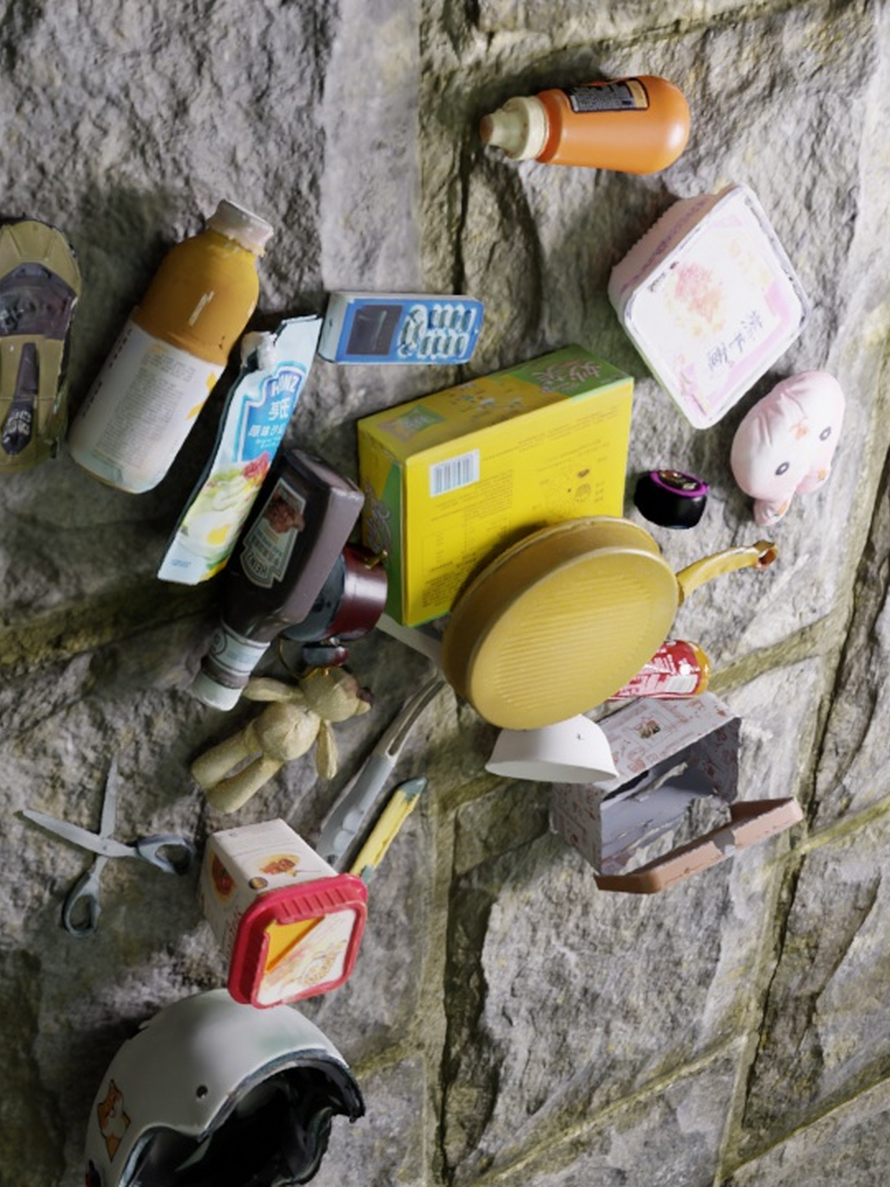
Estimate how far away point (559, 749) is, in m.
1.324
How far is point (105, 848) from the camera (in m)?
1.186
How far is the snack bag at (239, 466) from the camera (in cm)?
101.9
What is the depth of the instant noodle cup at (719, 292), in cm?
117.4
